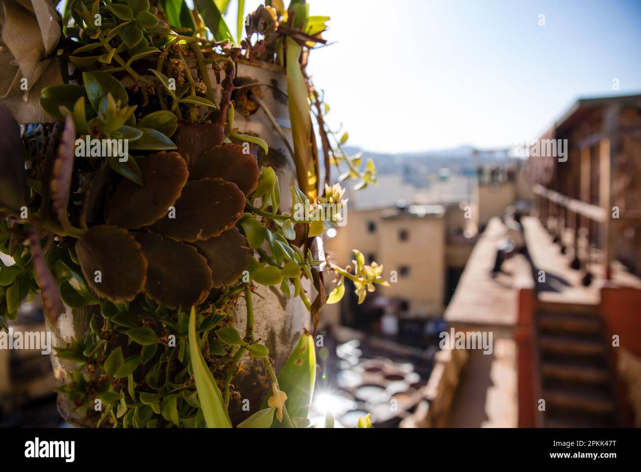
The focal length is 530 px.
1. how much further is the green leaf at pixel column 205, row 382 than the reddish leaf at pixel column 63, row 171 from the cam
Just about 6.2 cm.
2. distance camera the spot at pixel column 64, row 271
Its depth is about 42.5 cm.
3. How far away does the spot at pixel column 163, row 189 sit from the point where this was shot?
It's about 38.3 cm away.
